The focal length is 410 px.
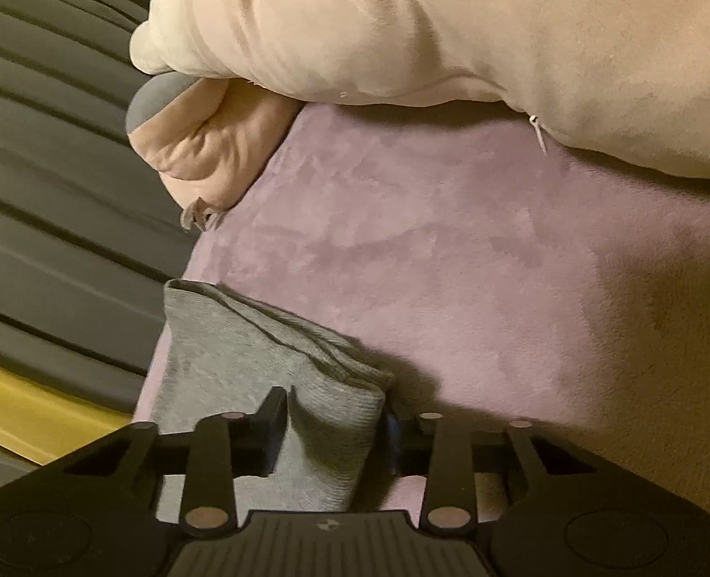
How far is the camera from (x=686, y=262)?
4.07 inches

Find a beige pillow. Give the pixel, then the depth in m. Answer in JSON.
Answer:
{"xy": [460, 17], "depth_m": 0.098}

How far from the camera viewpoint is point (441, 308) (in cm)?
17.3

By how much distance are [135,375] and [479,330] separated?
1.203m

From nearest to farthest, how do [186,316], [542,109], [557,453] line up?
[557,453] < [542,109] < [186,316]

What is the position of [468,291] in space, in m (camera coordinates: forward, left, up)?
(0.167, -0.047, -0.001)

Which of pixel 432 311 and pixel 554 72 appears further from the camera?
pixel 432 311

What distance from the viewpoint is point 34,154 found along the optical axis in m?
0.891

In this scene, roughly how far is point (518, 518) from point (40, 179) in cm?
131.6

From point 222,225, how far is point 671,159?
420mm

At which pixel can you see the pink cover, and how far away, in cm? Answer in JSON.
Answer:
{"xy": [460, 270], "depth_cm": 17.4}

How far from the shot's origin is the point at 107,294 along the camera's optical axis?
1.055 meters

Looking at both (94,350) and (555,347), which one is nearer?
(555,347)

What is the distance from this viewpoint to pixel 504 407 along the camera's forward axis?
13.4 cm

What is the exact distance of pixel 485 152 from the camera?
193 millimetres

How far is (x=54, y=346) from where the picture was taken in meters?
0.957

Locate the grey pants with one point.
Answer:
(234, 362)

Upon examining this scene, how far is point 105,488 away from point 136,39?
0.436m

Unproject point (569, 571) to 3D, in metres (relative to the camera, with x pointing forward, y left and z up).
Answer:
(0.041, -0.031, -0.039)

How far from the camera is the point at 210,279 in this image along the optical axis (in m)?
0.394
